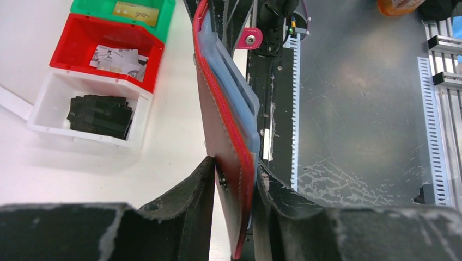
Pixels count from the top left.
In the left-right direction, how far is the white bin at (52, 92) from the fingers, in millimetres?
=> 334mm to the left.
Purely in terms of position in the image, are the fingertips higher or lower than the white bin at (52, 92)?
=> Lower.
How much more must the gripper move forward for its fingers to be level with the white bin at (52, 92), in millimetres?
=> Around 250mm.
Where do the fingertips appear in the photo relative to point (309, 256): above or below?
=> Above.
